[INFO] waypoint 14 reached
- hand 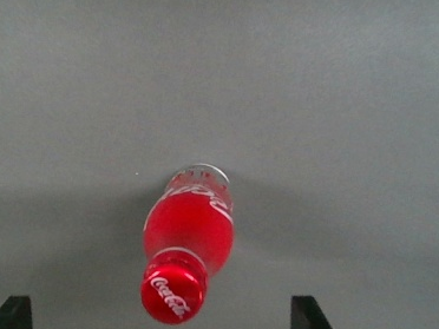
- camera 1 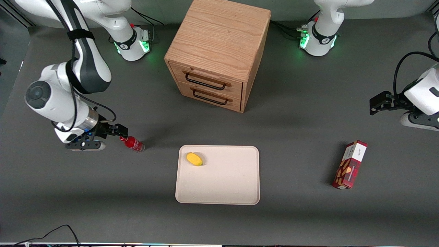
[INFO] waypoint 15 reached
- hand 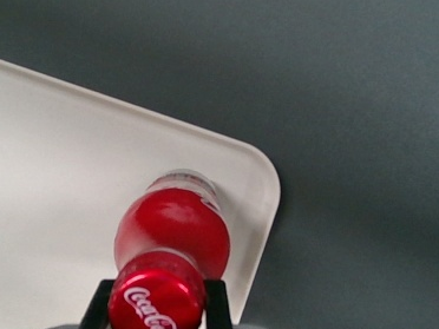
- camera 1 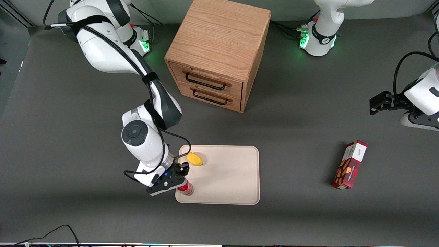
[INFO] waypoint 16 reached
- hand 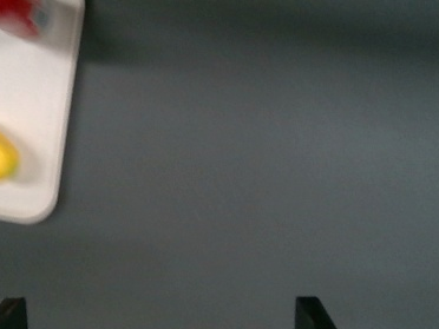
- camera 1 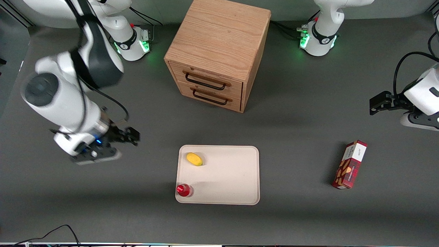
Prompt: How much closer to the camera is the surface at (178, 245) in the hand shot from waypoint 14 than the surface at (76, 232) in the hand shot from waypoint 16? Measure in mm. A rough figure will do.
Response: 279 millimetres

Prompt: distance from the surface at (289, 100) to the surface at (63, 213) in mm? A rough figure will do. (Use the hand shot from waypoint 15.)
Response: ~181 millimetres

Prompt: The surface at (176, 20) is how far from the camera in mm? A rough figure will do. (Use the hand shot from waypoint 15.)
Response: ~333 millimetres

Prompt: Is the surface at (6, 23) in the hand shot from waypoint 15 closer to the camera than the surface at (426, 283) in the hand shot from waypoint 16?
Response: Yep

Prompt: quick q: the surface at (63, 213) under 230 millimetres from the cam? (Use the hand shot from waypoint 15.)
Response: Nope

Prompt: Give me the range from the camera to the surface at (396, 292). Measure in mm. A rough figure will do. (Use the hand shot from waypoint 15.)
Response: ~323 millimetres

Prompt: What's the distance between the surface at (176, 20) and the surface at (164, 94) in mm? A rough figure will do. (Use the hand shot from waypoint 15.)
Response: ~57 millimetres

